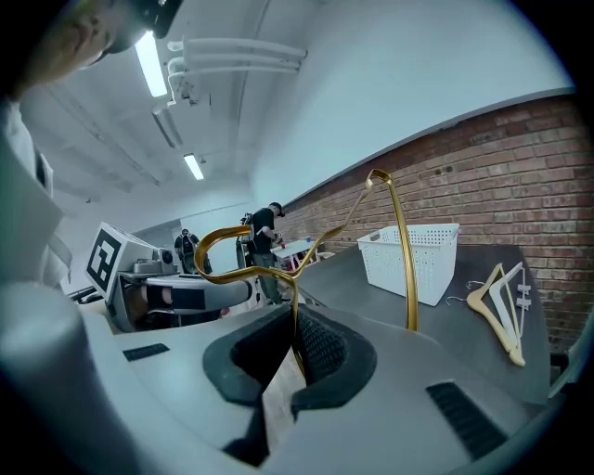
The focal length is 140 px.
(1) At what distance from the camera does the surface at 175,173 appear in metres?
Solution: ~2.834 meters
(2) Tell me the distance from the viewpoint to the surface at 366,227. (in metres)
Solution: ~1.197 meters
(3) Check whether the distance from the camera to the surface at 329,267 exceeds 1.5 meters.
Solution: No
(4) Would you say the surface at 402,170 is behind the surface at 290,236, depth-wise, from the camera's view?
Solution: No
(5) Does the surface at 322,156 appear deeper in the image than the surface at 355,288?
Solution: Yes
